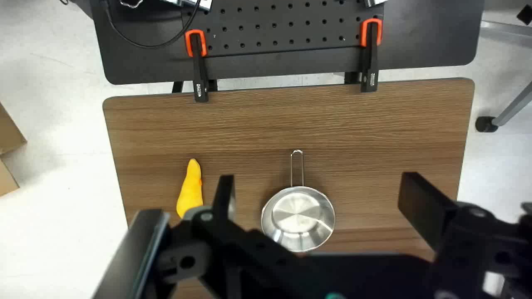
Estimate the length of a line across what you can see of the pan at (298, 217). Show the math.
Actual span ≈ 12.0 cm
Opposite edges: (278, 191), (335, 221)
Span in the image = √((335 - 278)² + (221 - 191)²) = 64 px
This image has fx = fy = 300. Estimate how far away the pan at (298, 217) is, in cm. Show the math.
Distance from the camera = focal length · actual span / span in the image = 300 · 12.0 / 64 = 56.2 cm
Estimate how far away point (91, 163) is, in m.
1.321
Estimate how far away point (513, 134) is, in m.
1.229
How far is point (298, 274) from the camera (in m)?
0.080
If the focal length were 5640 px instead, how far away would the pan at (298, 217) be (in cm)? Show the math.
Distance from the camera = focal length · actual span / span in the image = 5640 · 12.0 / 64 = 1057.5 cm
